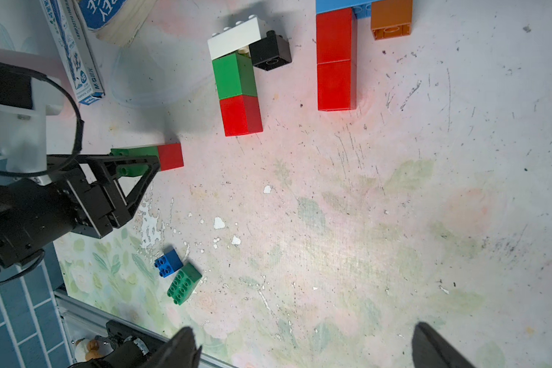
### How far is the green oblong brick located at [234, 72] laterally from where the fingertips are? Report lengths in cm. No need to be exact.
That's 7 cm to the left.

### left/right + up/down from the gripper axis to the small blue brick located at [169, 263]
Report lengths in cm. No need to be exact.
Shift 21 cm to the left and 19 cm down.

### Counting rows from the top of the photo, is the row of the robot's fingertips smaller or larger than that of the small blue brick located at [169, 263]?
The row number is larger for the robot's fingertips.

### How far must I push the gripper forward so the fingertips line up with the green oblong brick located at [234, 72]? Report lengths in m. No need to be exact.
About 0.23 m.

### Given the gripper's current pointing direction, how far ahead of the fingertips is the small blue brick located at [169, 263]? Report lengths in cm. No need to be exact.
Approximately 25 cm.

